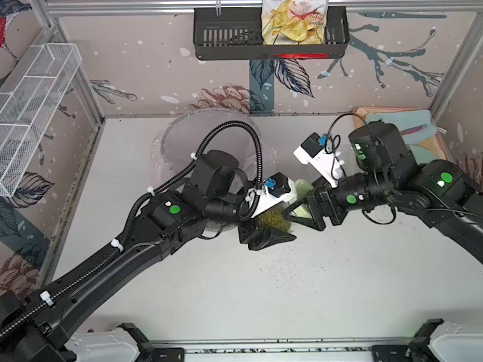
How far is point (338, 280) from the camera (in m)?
0.875
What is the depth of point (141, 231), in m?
0.499
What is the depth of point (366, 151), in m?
0.518
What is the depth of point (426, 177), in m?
0.472
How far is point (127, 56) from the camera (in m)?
1.106
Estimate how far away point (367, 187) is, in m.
0.556
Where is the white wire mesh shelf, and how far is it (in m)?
(49, 72), 0.929 m
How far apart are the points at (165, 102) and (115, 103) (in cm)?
17.6
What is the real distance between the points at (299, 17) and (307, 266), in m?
0.638
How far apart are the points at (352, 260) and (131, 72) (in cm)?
87.8
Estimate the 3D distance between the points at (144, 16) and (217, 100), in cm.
36.8
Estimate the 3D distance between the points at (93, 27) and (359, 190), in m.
0.878
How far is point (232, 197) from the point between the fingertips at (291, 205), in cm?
11.6
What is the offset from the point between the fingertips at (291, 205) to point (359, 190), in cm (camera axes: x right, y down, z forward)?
9.5, -4.0, -10.2
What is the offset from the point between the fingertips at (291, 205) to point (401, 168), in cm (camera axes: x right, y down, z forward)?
14.2, -7.8, -14.7
